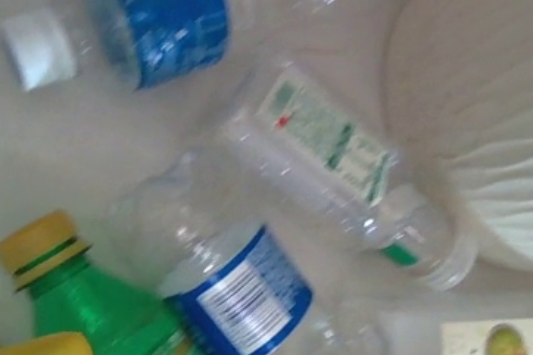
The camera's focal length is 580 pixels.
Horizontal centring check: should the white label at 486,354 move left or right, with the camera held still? left
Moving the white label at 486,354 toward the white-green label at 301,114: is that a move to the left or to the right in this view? left
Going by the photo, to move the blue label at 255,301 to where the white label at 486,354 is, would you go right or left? right
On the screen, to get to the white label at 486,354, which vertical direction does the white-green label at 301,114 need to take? down
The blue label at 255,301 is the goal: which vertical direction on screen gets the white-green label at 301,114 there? down
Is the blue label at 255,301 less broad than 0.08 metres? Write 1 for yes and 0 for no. 1
